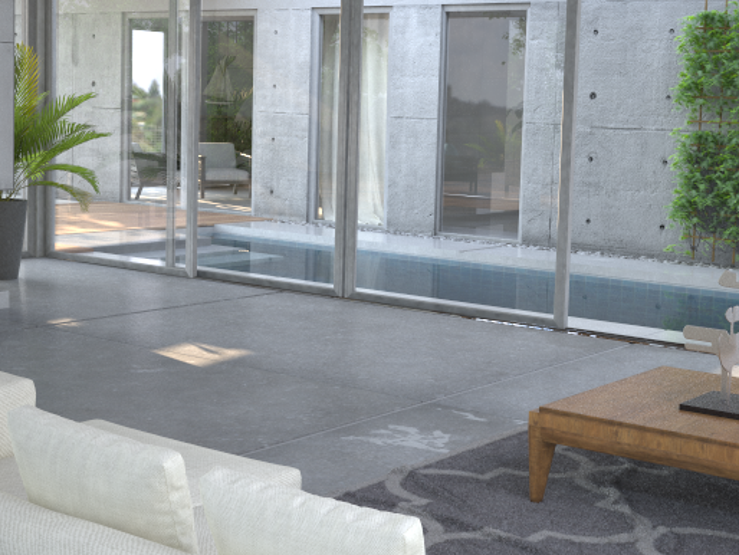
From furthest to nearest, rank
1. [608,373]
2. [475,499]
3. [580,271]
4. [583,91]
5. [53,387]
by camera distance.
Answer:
[583,91] > [580,271] > [608,373] > [53,387] > [475,499]

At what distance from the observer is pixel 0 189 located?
8334mm

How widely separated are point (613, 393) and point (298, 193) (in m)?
5.07

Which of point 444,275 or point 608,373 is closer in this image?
point 608,373

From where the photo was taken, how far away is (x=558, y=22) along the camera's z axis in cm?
796

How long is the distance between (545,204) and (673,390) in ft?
11.4

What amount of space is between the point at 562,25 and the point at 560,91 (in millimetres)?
416

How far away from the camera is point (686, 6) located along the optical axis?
1175 centimetres

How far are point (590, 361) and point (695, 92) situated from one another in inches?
206

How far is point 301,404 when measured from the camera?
5.94m

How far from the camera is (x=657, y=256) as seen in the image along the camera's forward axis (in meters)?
12.2

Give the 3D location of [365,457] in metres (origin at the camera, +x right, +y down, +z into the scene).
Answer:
(-0.01, 0.71, 5.07)

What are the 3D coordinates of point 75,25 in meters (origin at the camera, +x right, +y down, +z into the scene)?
(-2.44, -2.10, 10.72)

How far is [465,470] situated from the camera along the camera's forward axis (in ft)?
16.0

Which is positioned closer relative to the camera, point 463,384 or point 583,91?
point 463,384

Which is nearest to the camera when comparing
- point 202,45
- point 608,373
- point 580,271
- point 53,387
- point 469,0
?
point 53,387

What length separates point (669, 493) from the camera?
4.63 meters

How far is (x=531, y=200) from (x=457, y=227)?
613 mm

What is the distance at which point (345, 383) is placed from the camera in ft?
21.1

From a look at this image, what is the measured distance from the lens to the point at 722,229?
454 inches

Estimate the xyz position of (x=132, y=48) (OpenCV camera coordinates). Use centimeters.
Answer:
(-189, -184, 1031)

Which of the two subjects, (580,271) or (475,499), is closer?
(475,499)

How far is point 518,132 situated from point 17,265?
402 centimetres
